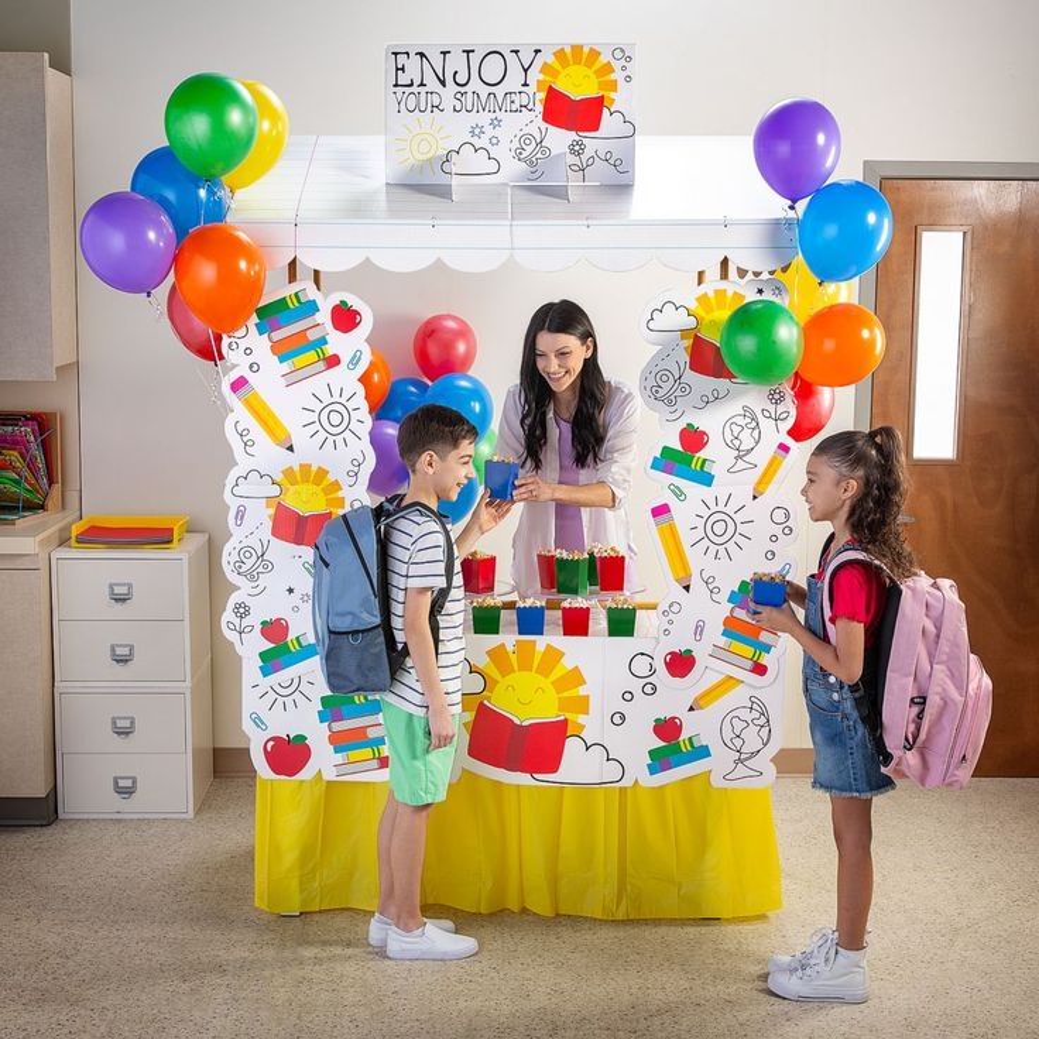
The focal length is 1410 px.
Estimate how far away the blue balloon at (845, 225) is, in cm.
323.6
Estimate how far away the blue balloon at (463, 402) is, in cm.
399.0
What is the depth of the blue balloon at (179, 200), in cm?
343.8
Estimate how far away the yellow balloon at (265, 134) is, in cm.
339.5
